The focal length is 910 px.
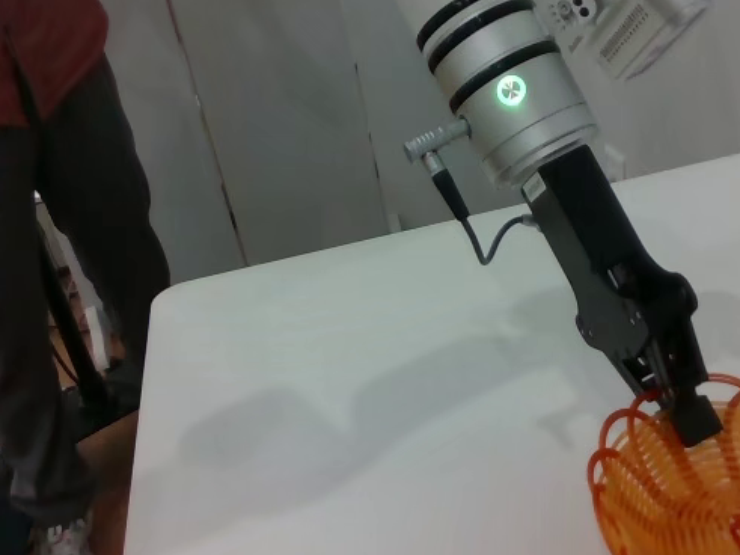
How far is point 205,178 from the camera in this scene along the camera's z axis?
205.6cm

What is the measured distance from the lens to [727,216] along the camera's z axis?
2.409 ft

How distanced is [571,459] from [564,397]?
5.8 centimetres

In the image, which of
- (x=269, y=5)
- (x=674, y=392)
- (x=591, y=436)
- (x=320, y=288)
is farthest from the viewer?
(x=269, y=5)

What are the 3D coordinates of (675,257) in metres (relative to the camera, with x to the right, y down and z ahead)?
(0.231, -0.015, 0.685)

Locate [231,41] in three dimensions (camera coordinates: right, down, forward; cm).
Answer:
(-29.0, -49.5, 193.6)

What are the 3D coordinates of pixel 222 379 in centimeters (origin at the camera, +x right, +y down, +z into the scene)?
(-10.1, 7.0, 62.8)

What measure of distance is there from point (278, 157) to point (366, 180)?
210 millimetres

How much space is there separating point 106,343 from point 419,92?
0.994m

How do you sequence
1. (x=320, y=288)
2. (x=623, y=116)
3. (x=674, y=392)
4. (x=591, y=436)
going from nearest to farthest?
(x=674, y=392) < (x=591, y=436) < (x=320, y=288) < (x=623, y=116)

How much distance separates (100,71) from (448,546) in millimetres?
1164

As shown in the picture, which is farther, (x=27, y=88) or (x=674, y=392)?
(x=27, y=88)

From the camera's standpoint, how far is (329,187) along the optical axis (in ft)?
6.891

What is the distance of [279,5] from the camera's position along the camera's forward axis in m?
1.915

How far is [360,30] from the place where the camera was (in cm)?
195.9

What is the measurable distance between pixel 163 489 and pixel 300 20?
1.550 meters

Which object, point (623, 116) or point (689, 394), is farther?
point (623, 116)

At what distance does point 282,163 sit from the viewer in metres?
2.063

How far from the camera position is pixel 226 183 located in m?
2.072

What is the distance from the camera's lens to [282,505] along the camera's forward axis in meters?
0.504

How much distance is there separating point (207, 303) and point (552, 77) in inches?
16.03

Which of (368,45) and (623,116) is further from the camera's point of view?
(368,45)

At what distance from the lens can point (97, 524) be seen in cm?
181.3
